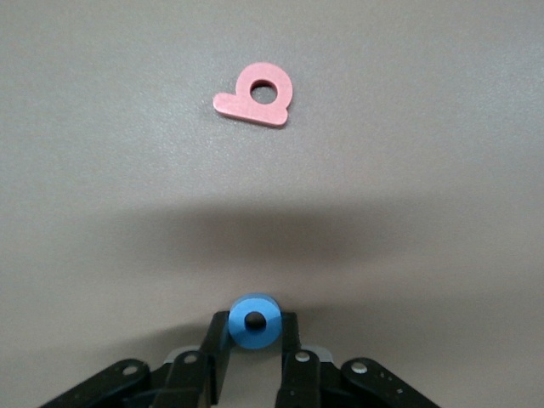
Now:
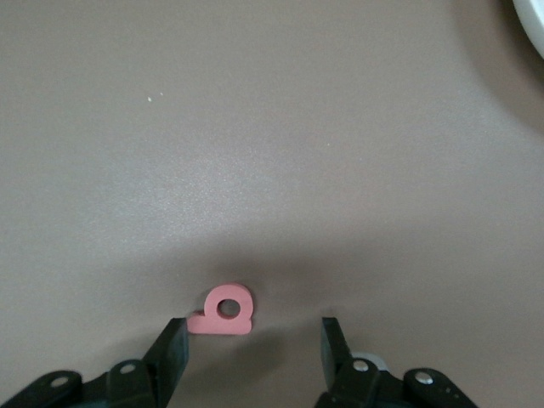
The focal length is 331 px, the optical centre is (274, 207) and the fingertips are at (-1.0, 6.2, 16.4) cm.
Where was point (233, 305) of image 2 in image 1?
[269, 94]
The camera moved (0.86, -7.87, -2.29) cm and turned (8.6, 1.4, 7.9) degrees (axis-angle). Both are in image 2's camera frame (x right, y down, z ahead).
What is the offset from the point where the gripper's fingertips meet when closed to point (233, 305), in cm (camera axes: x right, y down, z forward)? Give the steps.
In image 1: (269, 94)
Lens distortion: small
Corrected for the turn = (269, 94) rotated by (-8.6, -1.4, -7.9) degrees = (250, 149)
Shift in y = 149 − 305 = -156 px
Pixels from centre = 149 − 207 = -58 px
Depth = (focal length × move down − pixels from centre × move ahead) / shift = (331 × (-7.87) − (-58) × (-2.29)) / (-156) = (-2604.97 − 132.82) / (-156) = -2737.79 / (-156) = 17.5 cm
Right of the camera = (x − centre x) × depth / focal length = (233 − 274) × 17.5 / 331 = -2.2 cm
Down from the camera = (y − centre y) × depth / focal length = (305 − 207) × 17.5 / 331 = 5.2 cm
Offset = (right, down, depth) − fingertips = (-2.2, 5.2, 17.5) − (-1.0, 6.2, 16.4) = (-1.2, -1.0, 1.1) cm
Is that point where the fingertips would close? maybe
